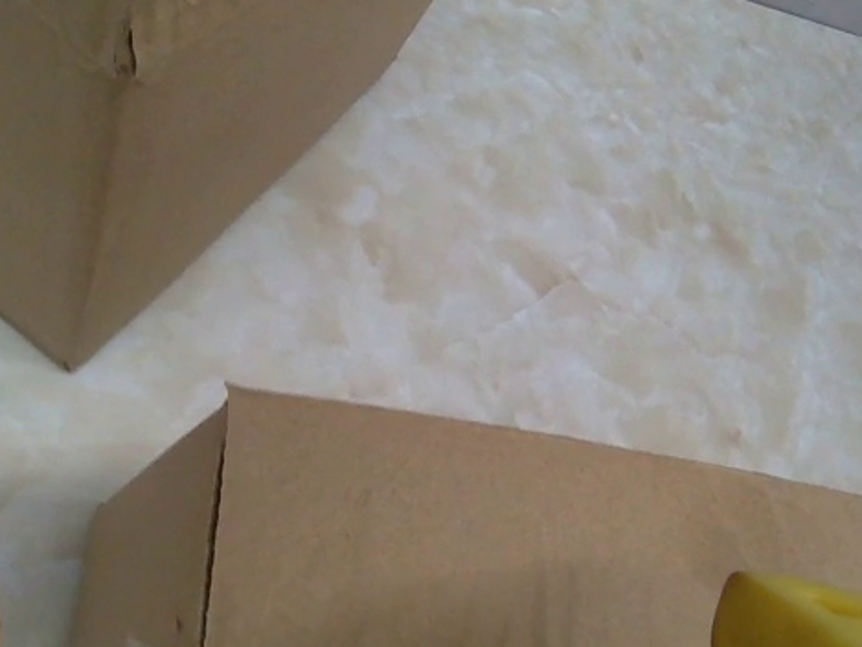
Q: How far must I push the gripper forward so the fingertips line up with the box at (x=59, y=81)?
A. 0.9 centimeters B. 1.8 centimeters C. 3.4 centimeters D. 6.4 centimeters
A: D
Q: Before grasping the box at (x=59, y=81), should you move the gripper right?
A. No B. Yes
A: A
